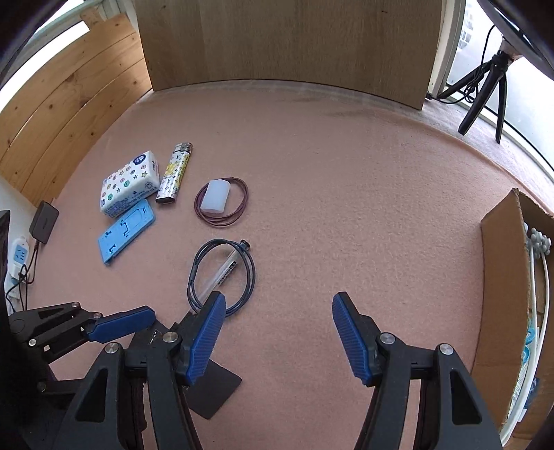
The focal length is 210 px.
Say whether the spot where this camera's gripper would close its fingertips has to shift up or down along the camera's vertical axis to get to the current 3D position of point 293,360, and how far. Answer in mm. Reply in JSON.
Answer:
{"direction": "down", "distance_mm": 46}

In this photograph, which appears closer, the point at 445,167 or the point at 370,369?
the point at 370,369

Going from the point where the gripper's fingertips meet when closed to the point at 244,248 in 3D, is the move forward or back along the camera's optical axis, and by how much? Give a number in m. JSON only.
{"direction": "forward", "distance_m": 0.032}

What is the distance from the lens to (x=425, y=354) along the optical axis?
6.4cm

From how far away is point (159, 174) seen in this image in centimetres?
21.1

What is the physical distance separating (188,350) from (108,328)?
0.287 feet

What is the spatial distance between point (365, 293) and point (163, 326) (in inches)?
6.31

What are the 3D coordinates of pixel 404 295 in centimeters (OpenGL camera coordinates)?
(9.8, -4.3, -14.0)

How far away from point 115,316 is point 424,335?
0.229 m

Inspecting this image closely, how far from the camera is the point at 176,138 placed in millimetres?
241

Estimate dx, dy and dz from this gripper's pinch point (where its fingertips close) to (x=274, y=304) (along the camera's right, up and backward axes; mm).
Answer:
(-4, -9, -19)

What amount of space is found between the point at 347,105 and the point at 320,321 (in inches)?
10.39

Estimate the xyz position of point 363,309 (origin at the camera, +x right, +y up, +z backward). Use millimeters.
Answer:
(61, -50, -140)

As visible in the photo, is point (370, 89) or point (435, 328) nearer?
point (435, 328)

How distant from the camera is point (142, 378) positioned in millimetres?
60

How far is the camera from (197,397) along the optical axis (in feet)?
0.397

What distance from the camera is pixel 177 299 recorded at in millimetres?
155

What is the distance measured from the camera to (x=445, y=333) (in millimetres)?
121

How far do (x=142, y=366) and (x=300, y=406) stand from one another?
0.111m

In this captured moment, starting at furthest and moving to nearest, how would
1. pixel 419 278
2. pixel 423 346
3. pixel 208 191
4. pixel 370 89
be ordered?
pixel 370 89
pixel 208 191
pixel 419 278
pixel 423 346

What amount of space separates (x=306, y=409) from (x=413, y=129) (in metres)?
0.324

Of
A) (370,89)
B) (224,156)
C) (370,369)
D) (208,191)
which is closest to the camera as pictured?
(370,369)

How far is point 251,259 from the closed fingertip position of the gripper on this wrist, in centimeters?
4.0

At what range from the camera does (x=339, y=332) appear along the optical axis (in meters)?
0.101

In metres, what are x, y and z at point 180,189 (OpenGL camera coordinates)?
(-0.101, 0.053, -0.201)

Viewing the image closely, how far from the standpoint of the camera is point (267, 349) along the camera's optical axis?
5.32 inches

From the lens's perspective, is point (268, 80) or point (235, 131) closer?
point (235, 131)
